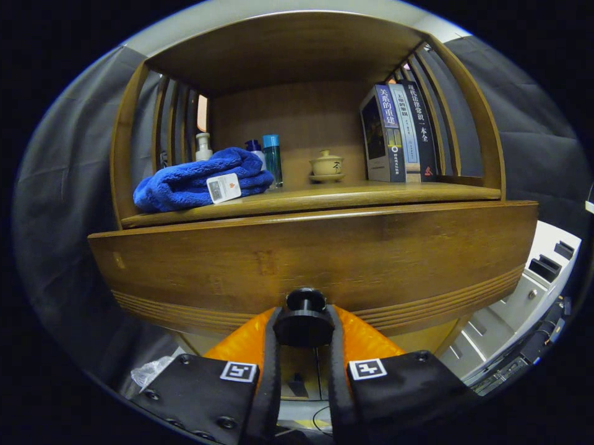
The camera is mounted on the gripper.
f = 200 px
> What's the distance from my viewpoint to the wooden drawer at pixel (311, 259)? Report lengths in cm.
13.8
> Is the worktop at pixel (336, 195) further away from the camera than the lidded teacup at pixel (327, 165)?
no
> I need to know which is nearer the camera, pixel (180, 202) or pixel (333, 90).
pixel (180, 202)
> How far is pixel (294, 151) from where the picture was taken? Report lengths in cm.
56.8
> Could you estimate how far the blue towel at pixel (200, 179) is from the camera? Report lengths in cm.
22.6
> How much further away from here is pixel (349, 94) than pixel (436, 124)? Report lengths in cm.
20.1
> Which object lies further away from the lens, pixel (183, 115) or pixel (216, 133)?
pixel (216, 133)
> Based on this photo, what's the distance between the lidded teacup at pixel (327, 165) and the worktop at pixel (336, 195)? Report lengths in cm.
29.9
